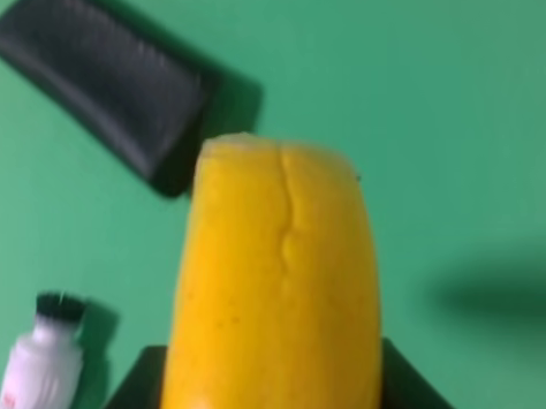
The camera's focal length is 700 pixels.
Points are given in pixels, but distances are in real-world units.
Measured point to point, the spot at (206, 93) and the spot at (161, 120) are 2.7 centimeters apart.
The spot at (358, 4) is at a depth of 35.2 centimeters.
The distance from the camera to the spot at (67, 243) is 42.8 centimeters.
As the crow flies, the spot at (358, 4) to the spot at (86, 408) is 26.3 centimeters.
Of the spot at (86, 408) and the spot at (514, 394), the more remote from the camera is the spot at (86, 408).
